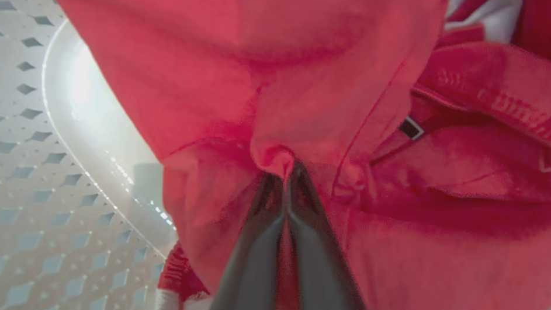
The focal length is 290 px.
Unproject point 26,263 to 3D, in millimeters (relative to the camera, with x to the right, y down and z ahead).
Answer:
(-89, 39, 104)

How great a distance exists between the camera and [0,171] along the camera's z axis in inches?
4.34

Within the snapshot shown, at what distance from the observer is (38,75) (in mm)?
129

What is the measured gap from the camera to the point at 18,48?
0.117m

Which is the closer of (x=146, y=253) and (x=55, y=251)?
(x=55, y=251)

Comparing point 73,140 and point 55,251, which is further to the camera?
point 73,140

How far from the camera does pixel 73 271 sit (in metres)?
0.115

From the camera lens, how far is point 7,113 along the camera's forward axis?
11.8cm

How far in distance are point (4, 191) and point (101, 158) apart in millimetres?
48

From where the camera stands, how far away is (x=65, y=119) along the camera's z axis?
14.3 centimetres

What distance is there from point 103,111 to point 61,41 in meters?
0.039

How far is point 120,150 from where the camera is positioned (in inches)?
6.39

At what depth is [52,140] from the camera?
134 mm

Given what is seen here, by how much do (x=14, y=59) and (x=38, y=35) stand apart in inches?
0.55

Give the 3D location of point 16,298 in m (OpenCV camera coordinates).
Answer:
(-0.086, 0.048, 0.096)

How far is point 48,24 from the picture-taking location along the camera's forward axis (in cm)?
12.4

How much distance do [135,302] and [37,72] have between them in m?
0.111

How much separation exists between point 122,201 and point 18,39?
8.4 cm

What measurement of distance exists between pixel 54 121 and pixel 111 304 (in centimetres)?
8.7

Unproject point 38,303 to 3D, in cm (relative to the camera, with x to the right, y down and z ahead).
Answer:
(-8.2, 5.2, 10.0)
